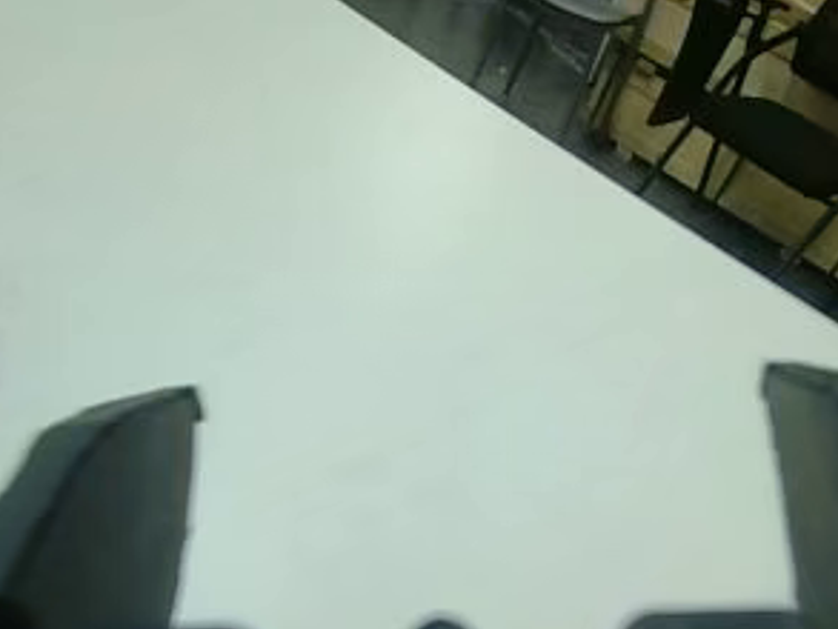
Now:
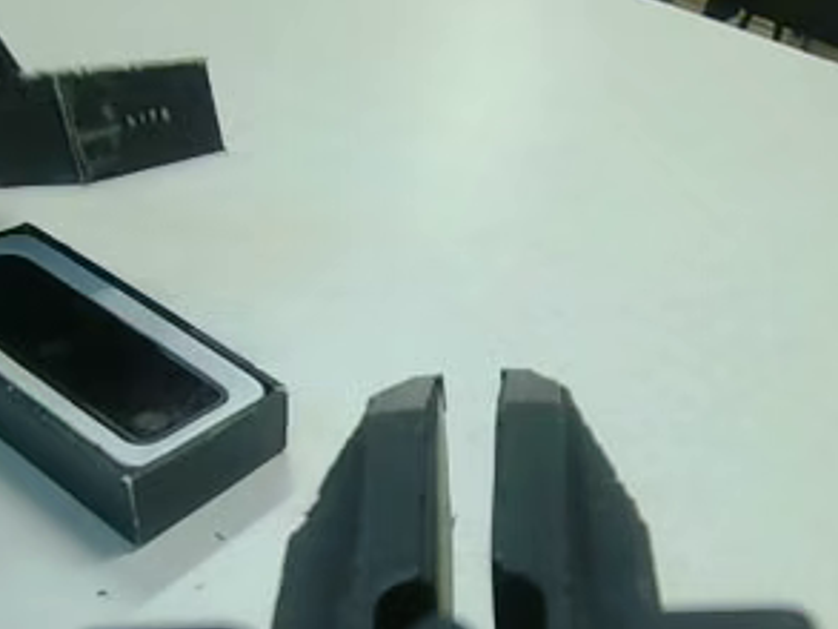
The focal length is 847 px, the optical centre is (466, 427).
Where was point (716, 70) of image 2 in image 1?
[626, 261]
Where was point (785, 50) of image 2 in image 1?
[695, 243]
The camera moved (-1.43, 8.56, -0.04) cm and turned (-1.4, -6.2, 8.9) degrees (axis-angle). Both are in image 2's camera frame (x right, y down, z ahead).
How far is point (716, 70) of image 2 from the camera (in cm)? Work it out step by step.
Match in image 1: (626, 261)
Lens distortion: small
Without the rotation = (626, 261) rotated by (1.4, 6.2, -8.9) degrees = (694, 204)
Parallax in y = 204 - 70 = 134 px
Pixels from centre = 204 - 427 = -223 px
Depth = (focal length * move down - pixels from centre * move ahead) / parallax = (847 * 8.56 - (-223) * (-0.04)) / 134 = (7250.32 - 8.92) / 134 = 7241.4 / 134 = 54.0 cm
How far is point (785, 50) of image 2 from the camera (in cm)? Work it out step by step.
Match in image 1: (695, 243)
Lens distortion: small
Without the rotation = (695, 243) rotated by (1.4, 6.2, -8.9) degrees = (763, 173)
Parallax in y = 173 - 50 = 123 px
Pixels from centre = 173 - 427 = -254 px
Depth = (focal length * move down - pixels from centre * move ahead) / parallax = (847 * 8.56 - (-254) * (-0.04)) / 123 = (7250.32 - 10.16) / 123 = 7240.16 / 123 = 58.9 cm
